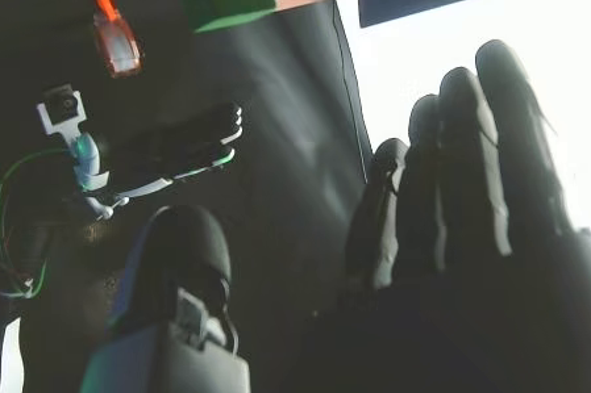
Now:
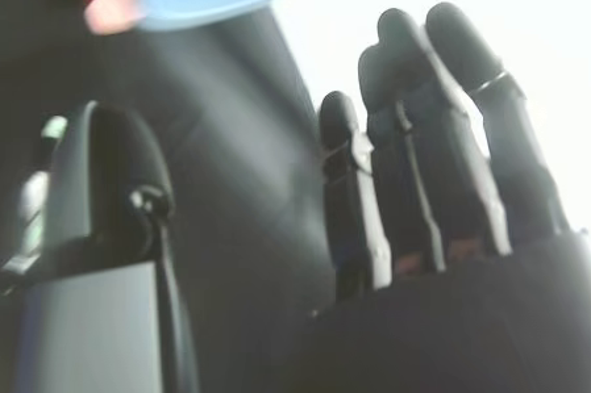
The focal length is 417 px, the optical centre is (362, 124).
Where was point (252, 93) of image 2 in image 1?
[299, 78]
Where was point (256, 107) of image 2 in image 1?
[301, 89]
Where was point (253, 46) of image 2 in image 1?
[306, 42]
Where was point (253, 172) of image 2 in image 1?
[291, 140]
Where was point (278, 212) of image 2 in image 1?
[306, 173]
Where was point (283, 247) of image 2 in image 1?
[306, 202]
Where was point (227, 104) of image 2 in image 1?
[279, 83]
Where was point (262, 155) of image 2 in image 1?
[300, 128]
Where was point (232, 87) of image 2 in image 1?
[285, 70]
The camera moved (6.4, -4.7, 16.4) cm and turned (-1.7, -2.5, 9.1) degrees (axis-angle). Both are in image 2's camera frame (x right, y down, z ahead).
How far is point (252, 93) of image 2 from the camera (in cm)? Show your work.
In image 1: (299, 78)
Lens distortion: small
With the camera's turn undone = (299, 78) rotated by (1.7, 2.5, -9.1) degrees = (310, 75)
Parallax in x = 310 - 252 = 58 px
Pixels from centre = 310 - 362 = -52 px
Depth = (focal length × move right - pixels from centre × move ahead) / parallax = (417 × 6.4 - (-52) × 16.4) / 58 = (2668.8 - (-852.8)) / 58 = 3521.6 / 58 = 60.7 cm
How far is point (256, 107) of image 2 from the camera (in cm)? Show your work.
In image 1: (301, 89)
Lens distortion: small
With the camera's turn undone = (301, 89) rotated by (1.7, 2.5, -9.1) degrees = (314, 85)
Parallax in x = 314 - 256 = 58 px
Pixels from centre = 314 - 362 = -48 px
Depth = (focal length × move right - pixels from centre × move ahead) / parallax = (417 × 6.4 - (-48) × 16.4) / 58 = (2668.8 - (-787.2)) / 58 = 3456 / 58 = 59.6 cm
